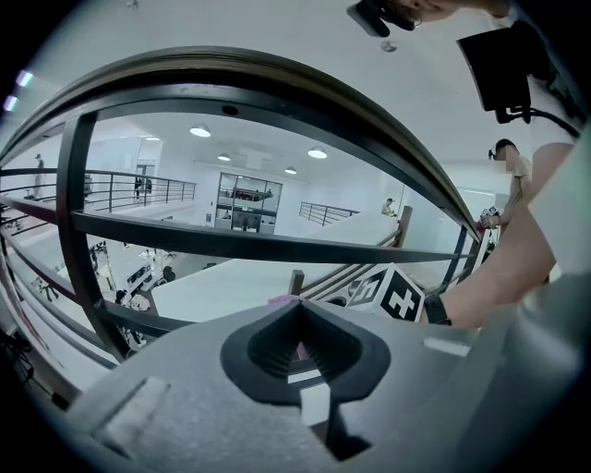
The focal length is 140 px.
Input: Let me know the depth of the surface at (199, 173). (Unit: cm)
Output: 587.3 centimetres
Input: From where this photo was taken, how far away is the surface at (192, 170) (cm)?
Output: 571.4 centimetres
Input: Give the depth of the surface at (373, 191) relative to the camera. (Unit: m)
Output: 3.390 metres
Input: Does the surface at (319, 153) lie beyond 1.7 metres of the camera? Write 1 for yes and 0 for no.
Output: 1
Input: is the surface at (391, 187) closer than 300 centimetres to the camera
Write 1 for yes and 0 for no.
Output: 0
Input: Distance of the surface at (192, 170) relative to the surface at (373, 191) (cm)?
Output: 793.0 centimetres
